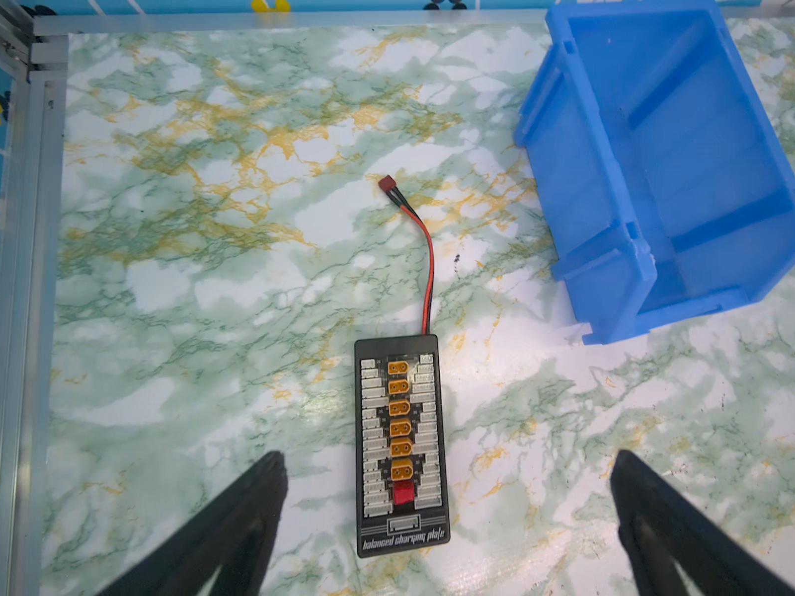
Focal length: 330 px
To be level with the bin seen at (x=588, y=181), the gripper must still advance 19.7 centimeters.
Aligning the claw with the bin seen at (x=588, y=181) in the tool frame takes 11.4 centimeters to the right and 3.7 centimeters up.
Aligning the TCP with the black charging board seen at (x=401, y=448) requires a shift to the left.
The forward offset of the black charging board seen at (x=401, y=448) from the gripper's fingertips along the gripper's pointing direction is 11.1 centimeters.
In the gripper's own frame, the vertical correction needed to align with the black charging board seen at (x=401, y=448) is 13.2 centimeters down.
